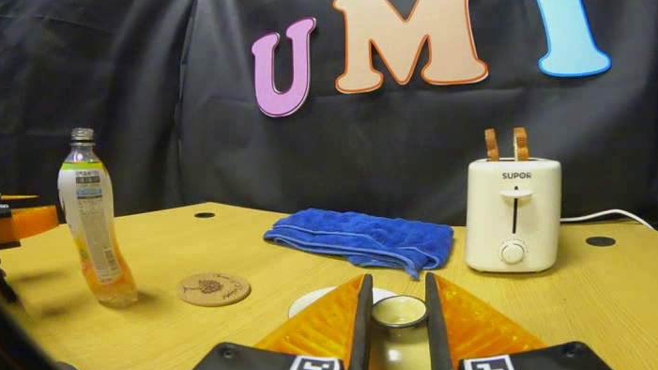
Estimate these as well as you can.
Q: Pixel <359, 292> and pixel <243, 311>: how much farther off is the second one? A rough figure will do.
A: 0.17 m.
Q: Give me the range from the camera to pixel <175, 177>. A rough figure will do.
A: 1.02 m.
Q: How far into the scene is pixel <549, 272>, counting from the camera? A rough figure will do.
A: 0.31 m.
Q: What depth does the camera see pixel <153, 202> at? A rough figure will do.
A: 0.96 m.
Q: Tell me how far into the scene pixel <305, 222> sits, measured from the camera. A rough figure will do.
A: 0.58 m.
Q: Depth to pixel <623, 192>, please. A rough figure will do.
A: 0.40 m.
